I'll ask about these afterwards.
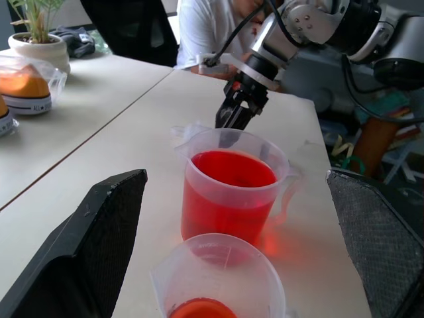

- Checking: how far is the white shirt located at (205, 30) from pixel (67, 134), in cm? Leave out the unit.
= 69.2
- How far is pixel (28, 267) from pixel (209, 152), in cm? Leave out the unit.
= 19.8
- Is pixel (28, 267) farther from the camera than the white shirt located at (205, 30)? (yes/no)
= no
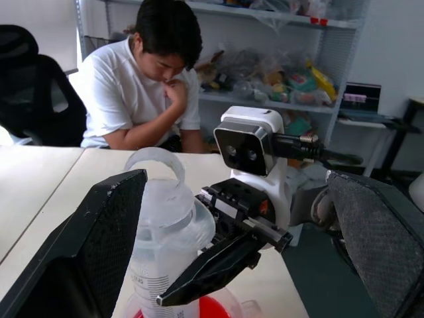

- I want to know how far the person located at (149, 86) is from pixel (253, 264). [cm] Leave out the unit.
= 84.5
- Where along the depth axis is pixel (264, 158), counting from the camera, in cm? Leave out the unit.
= 19.6
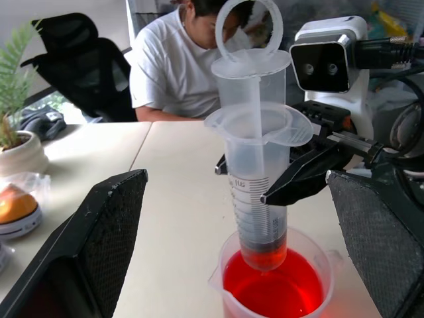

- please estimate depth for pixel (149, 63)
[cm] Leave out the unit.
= 86.2
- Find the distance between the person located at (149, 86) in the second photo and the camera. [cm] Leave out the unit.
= 91.4
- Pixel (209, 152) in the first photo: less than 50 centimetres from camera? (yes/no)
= yes
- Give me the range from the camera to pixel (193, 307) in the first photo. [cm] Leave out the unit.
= 18.9
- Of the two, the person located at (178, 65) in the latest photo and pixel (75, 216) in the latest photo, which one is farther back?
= person located at (178, 65) in the latest photo
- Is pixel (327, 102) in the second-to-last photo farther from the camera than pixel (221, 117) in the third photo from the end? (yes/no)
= yes
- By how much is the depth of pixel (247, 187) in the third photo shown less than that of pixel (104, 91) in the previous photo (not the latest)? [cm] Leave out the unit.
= 67.1
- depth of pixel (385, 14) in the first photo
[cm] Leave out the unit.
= 29.4
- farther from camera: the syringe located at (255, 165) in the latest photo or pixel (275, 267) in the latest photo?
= pixel (275, 267) in the latest photo
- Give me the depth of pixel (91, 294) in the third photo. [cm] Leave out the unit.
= 6.2
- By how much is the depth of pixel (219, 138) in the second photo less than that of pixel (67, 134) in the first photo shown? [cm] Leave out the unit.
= 16.9
